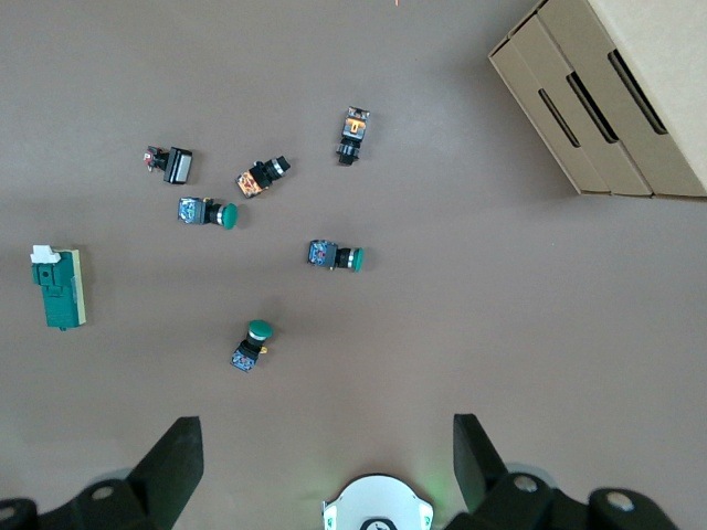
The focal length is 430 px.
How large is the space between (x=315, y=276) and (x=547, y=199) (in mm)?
366

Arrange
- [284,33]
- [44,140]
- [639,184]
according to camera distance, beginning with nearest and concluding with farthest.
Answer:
1. [639,184]
2. [284,33]
3. [44,140]

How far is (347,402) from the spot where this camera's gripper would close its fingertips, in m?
0.567

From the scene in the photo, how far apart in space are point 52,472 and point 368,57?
0.870 m

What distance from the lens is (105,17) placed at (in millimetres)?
595

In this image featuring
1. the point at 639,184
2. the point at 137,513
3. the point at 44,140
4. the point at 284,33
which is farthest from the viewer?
the point at 44,140

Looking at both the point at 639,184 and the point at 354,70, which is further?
the point at 354,70

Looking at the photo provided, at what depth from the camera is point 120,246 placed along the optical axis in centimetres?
66.2

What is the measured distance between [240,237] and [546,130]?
467 millimetres

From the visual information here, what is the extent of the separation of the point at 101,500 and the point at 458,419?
0.102 m

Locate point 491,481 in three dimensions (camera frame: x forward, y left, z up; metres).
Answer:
(0.112, -0.036, -0.057)

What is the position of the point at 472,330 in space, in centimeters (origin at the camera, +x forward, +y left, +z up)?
(67.5, -18.4, -10.1)

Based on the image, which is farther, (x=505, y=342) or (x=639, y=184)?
(x=505, y=342)

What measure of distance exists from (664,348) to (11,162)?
1052mm

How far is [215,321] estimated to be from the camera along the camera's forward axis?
0.683 meters

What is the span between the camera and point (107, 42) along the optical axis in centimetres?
60.2

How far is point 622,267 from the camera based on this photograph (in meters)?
0.648

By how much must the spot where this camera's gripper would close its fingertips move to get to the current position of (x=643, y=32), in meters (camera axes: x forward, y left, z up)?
(0.190, -0.251, 0.256)

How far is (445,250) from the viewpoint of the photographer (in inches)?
25.60

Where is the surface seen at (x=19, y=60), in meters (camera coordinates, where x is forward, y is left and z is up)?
(0.610, 0.484, 0.297)

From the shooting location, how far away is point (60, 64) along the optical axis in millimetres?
610

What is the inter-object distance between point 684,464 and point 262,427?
71.3 centimetres

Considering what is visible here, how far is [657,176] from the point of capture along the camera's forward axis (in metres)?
0.427

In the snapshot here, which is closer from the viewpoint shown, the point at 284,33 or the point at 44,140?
the point at 284,33

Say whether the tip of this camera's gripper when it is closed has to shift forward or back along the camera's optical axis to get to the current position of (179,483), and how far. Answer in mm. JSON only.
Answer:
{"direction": "back", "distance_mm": 34}

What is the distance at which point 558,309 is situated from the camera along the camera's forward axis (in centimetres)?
66.5

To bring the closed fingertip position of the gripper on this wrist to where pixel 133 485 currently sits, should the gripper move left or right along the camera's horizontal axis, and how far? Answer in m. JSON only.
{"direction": "left", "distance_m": 0.048}
